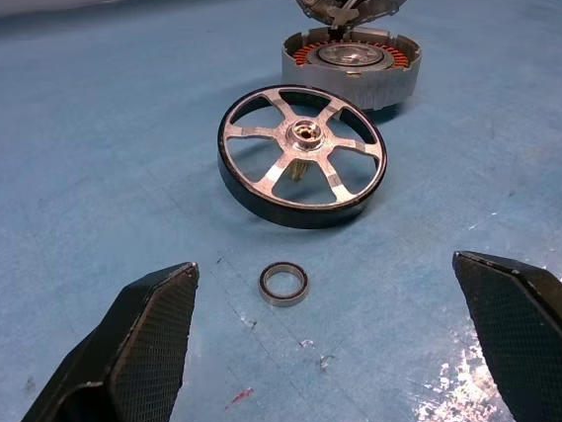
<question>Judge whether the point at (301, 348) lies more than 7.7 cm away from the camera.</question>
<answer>yes</answer>
